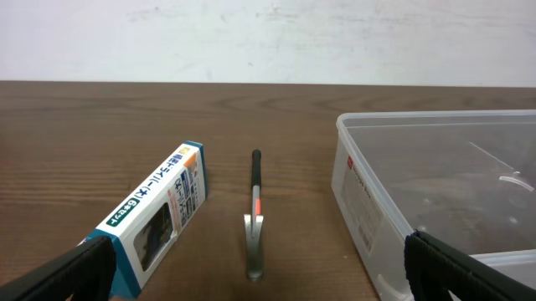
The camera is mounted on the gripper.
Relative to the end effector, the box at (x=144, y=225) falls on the left.
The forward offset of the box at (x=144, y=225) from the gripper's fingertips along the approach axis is ten centimetres.
